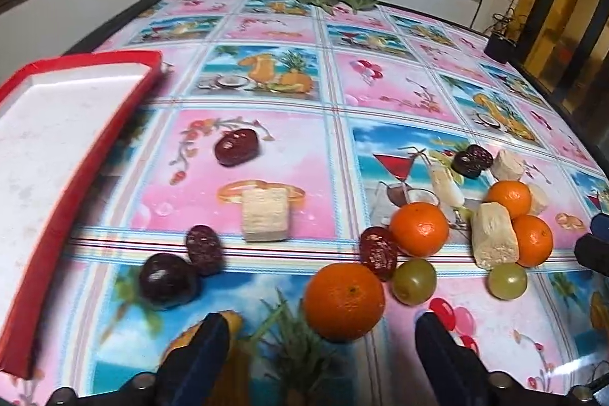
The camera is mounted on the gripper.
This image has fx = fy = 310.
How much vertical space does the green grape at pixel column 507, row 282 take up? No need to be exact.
Approx. 0.02 m
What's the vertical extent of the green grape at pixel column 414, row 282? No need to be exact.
Approx. 0.02 m
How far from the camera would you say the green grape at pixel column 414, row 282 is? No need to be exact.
Approx. 0.15 m
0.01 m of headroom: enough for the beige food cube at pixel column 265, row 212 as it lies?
Nope
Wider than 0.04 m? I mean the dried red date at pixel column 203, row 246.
Nope
